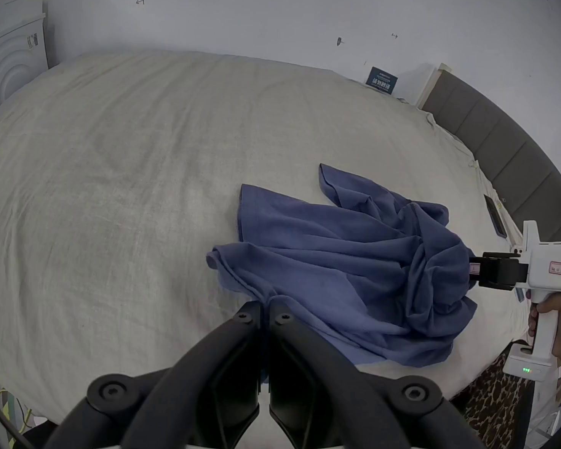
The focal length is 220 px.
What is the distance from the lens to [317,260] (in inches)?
8.94

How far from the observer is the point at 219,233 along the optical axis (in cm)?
23.8

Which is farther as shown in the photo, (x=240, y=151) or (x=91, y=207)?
(x=240, y=151)

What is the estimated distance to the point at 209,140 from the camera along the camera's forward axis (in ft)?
1.054

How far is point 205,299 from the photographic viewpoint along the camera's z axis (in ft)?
0.638

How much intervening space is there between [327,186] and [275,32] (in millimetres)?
910

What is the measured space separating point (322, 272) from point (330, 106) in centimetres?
50.8

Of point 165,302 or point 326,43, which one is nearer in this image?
point 165,302

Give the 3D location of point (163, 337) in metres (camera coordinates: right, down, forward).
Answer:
(-0.104, 0.106, 0.161)

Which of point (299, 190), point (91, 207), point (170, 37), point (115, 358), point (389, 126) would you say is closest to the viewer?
point (115, 358)

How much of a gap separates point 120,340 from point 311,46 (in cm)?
118.6

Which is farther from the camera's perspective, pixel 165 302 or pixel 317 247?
pixel 317 247

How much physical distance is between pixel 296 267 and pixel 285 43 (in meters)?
1.044

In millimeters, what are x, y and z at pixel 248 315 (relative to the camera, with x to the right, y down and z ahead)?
(-14, 42, 94)

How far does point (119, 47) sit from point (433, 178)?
1.446m

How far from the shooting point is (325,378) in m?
0.056

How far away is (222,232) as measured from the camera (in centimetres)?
24.1

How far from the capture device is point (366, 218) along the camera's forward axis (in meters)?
0.276

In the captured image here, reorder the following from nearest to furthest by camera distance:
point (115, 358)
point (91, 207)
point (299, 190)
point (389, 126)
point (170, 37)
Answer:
point (115, 358), point (91, 207), point (299, 190), point (389, 126), point (170, 37)

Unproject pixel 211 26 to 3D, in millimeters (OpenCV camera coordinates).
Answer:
(-298, -895, 662)

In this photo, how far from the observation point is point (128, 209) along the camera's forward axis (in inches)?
8.62

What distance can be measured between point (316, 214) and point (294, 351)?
0.700ft

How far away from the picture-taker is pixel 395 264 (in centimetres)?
23.9
